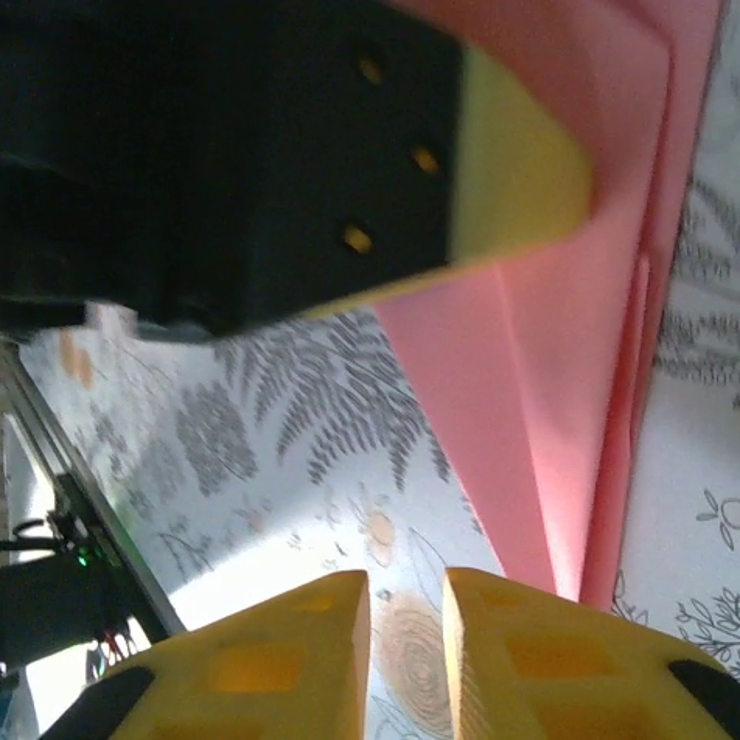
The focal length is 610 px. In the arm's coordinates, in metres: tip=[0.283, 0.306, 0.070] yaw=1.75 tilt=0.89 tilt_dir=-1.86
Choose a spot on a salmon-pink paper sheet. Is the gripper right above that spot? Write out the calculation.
Salmon-pink paper sheet: pixel (527, 352)
Spot straight below the gripper: (590, 517)
Error right in the picture ≈ -0.016 m
Error up in the picture ≈ 0.034 m
Picture right, in the arm's axes = (cos(yaw), sin(yaw)) = (cos(1.75), sin(1.75)) = (-0.178, 0.984)
Picture up, in the arm's axes = (-sin(yaw), cos(yaw)) = (-0.984, -0.178)
Move = error right × picture right + error up × picture up = -0.016 × (-0.178, 0.984) + 0.034 × (-0.984, -0.178) = (-0.031, -0.022) m
Target = tip + move = (0.283, 0.306) + (-0.031, -0.022) = (0.252, 0.284) m
Length of the move = √((-0.031)² + (-0.022)²) = 0.038 m
Lined up (within 0.02 m)? 0.038 ≥ 0.02, so no
